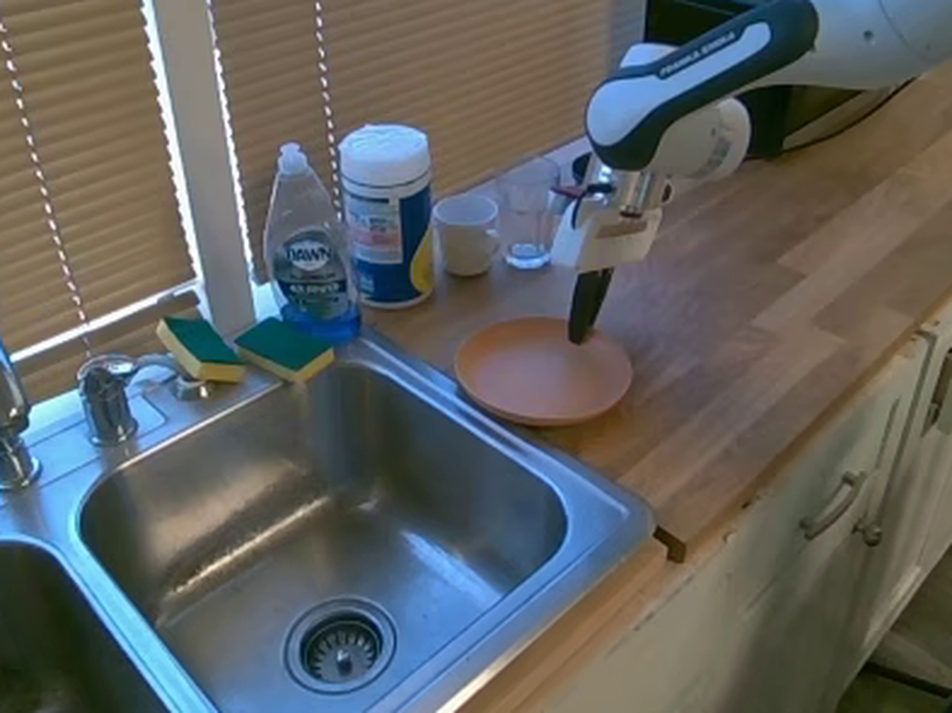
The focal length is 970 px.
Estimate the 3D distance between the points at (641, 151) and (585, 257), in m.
0.163
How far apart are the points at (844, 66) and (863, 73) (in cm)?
1.9
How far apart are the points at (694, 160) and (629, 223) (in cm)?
16.8
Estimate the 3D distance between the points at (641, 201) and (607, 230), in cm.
4.9
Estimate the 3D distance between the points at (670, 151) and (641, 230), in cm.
22.1
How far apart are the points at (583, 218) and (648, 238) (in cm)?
17.8
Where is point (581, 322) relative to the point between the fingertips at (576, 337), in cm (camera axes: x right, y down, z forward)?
0.4, -1.8, -1.7
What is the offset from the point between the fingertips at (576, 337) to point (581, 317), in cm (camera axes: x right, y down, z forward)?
0.4, -2.4, -1.9
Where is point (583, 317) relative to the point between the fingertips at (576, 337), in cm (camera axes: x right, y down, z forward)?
0.6, -2.4, -2.1
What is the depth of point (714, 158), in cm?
97.7
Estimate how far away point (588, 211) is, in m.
1.031
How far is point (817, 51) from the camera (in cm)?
81.4
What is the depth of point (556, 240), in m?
1.044
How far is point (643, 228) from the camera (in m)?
1.163
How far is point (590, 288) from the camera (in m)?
1.114
